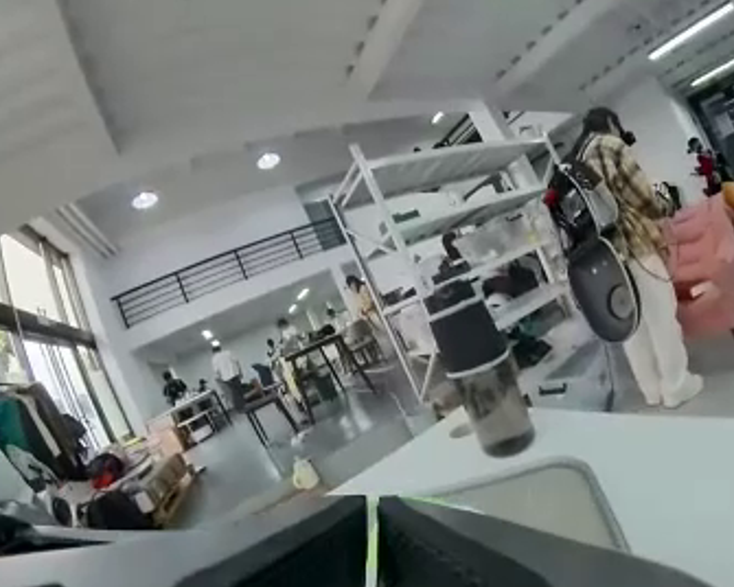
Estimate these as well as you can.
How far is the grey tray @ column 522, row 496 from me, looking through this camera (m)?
0.304
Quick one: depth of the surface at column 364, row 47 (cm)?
226.0
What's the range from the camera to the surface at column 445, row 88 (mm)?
3064
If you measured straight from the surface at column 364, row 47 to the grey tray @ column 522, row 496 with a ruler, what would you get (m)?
2.870
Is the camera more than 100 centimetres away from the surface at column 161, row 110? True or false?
True.
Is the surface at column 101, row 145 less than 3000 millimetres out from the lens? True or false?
True.
